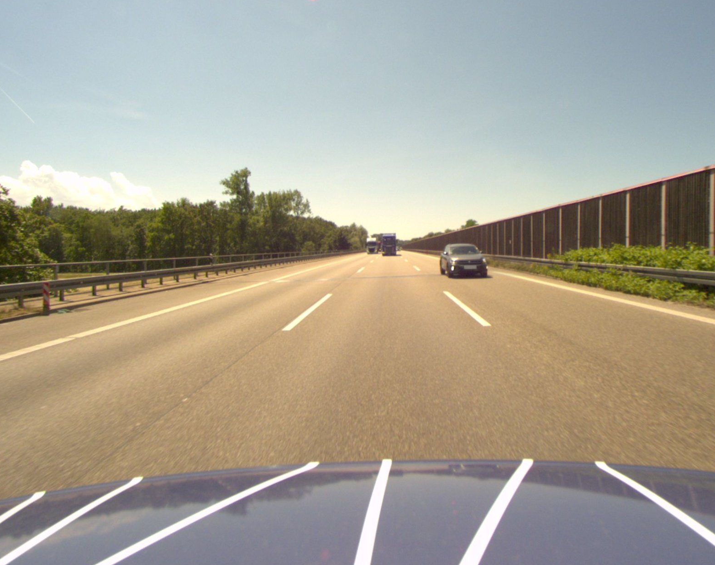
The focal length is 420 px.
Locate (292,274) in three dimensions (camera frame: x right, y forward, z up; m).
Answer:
(-3.83, 25.74, 0.55)

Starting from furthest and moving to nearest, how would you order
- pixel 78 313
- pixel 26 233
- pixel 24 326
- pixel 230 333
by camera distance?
pixel 26 233 > pixel 78 313 > pixel 24 326 > pixel 230 333

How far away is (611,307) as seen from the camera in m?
9.71

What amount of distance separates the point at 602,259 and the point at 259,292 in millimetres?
12548

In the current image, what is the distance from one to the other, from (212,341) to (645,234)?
13.9 m

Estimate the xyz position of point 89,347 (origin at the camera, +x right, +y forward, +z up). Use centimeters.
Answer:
(-473, 790, -113)

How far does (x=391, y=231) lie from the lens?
74026mm

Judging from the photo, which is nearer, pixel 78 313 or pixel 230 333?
pixel 230 333

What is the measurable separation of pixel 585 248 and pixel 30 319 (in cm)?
1955

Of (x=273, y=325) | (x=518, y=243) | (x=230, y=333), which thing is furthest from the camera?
(x=518, y=243)

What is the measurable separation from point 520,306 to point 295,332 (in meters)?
5.72

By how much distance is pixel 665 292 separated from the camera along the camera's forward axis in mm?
9696

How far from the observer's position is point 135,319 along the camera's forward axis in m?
10.8

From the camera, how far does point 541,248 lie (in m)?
23.1

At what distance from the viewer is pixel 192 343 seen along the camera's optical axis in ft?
25.4

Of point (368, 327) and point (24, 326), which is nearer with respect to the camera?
point (368, 327)

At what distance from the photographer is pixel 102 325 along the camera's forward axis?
10.0 m

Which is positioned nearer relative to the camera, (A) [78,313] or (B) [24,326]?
(B) [24,326]

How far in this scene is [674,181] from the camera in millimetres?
11858

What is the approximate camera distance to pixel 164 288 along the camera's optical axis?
1762 centimetres

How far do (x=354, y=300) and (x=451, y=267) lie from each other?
34.6 ft

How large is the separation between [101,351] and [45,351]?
3.38ft

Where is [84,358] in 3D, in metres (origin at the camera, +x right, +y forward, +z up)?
(-4.30, 7.07, -1.17)
